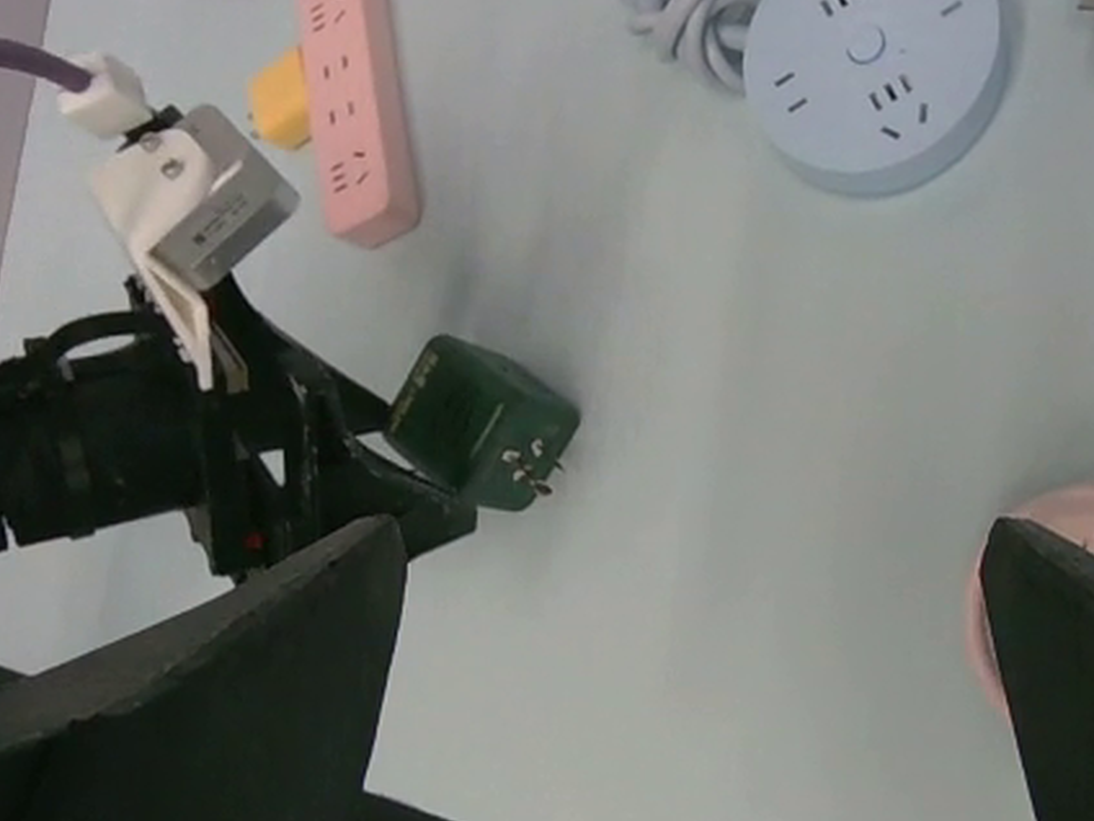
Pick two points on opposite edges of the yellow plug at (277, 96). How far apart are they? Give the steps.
Real size ≈ 4.6 cm
Edge pixels: (273, 66), (285, 148)
Apparent size = √((285 − 273)² + (148 − 66)²) = 83 px
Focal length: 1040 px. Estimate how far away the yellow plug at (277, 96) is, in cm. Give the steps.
Depth = focal length × real size / apparent size = 1040 × 4.6 / 83 = 57.6 cm
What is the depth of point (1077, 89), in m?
0.40
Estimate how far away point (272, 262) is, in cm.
60.1
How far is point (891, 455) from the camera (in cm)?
41.2
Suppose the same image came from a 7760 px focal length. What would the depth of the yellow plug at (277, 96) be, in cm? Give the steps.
Depth = focal length × real size / apparent size = 7760 × 4.6 / 83 = 430.1 cm
